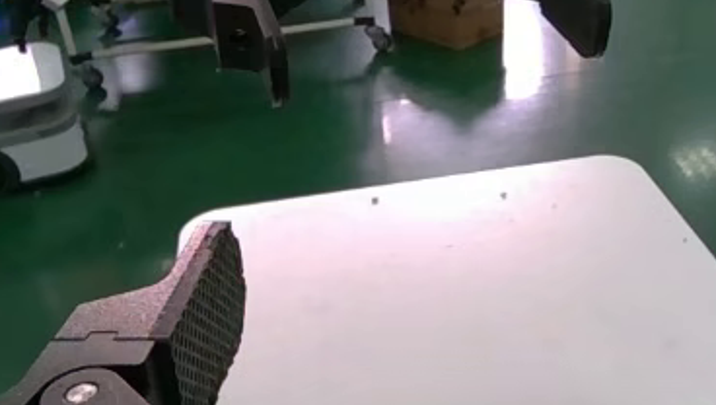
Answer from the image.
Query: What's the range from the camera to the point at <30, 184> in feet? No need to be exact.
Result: I'd say 9 feet.
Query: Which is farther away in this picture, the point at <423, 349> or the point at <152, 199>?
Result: The point at <152, 199> lies farther out.
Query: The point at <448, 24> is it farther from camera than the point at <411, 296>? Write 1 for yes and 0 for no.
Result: 1
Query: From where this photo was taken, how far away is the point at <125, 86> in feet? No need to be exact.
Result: It's 11 feet away.
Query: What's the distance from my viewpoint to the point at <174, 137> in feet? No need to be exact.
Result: Depth: 10 feet.
